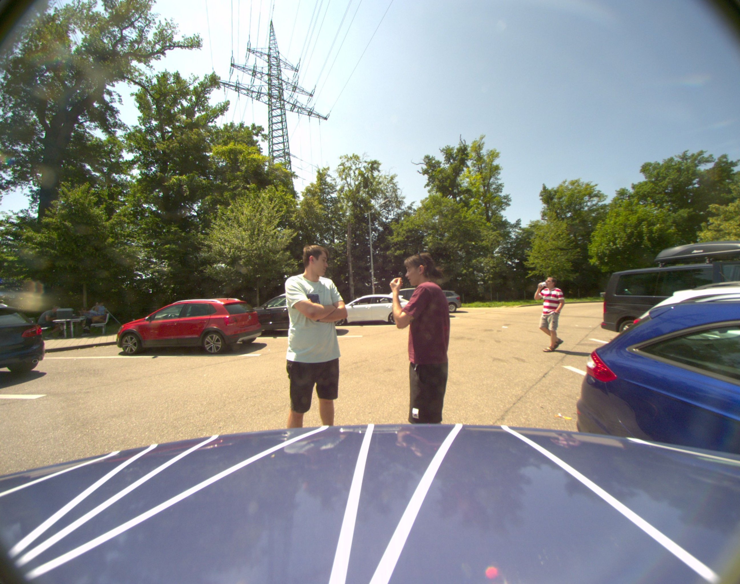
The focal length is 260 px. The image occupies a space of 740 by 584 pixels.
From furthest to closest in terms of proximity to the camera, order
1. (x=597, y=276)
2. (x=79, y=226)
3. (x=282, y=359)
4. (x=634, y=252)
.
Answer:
(x=597, y=276) > (x=634, y=252) > (x=79, y=226) > (x=282, y=359)

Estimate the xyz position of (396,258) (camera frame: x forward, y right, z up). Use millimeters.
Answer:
(26423, 2586, 3697)

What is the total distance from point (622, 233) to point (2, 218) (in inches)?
1925

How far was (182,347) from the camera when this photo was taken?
686 cm

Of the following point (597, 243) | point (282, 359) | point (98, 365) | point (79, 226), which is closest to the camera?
point (282, 359)

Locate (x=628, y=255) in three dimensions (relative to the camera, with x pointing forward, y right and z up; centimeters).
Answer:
(2419, 2394, 366)

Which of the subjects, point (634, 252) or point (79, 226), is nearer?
point (79, 226)

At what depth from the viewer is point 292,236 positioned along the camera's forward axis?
22.1m

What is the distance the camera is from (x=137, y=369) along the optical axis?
20.4ft

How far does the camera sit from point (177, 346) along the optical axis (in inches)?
271

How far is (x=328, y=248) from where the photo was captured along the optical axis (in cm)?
2505

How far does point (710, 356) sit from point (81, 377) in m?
9.25

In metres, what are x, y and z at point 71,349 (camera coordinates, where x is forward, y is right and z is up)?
(8.33, -9.61, -1.74)

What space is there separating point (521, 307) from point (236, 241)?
20.9 meters

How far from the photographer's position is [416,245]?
3160 centimetres

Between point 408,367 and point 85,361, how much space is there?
9.77 metres

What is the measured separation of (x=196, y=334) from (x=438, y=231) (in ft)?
87.0

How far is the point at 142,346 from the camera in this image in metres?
7.02

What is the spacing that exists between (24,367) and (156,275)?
18427mm

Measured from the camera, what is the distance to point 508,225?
3946cm

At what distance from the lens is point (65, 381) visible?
5.44 meters

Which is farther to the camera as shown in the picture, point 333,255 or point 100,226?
point 333,255

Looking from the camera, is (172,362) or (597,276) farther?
(597,276)
